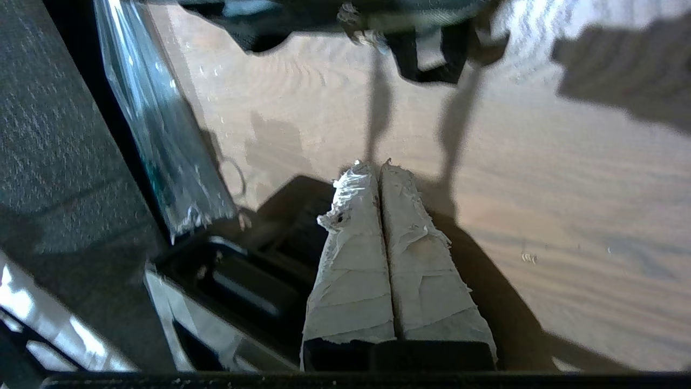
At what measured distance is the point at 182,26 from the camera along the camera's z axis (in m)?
0.520

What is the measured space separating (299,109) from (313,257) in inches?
8.23

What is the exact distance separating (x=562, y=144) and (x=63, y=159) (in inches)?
27.89

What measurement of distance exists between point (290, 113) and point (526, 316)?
0.421 m

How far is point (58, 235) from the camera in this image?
1.931 feet

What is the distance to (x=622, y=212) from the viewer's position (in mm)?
321

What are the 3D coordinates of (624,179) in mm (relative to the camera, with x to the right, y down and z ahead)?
(247, -15, 306)

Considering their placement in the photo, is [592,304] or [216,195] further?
[216,195]

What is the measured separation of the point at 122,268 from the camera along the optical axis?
2.293 ft

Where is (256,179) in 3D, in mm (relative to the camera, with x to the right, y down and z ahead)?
(-165, -30, 632)

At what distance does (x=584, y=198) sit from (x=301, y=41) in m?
0.350

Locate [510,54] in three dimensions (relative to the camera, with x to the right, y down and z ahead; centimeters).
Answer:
(14.4, -12.5, 30.4)

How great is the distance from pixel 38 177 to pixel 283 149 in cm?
39.0

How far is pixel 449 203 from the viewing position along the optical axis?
0.424 metres

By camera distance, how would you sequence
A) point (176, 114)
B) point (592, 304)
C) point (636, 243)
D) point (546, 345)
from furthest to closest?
point (176, 114) > point (546, 345) > point (592, 304) > point (636, 243)

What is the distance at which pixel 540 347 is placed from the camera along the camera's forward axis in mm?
473

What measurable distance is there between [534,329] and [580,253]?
0.489 feet

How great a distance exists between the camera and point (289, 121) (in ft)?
1.642

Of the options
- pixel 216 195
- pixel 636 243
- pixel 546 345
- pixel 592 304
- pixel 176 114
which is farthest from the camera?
pixel 216 195

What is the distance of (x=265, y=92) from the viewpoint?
0.496m

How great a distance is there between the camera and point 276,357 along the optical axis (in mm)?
291

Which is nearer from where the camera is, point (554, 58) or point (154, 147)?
point (554, 58)

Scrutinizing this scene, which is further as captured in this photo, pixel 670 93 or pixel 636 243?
pixel 636 243
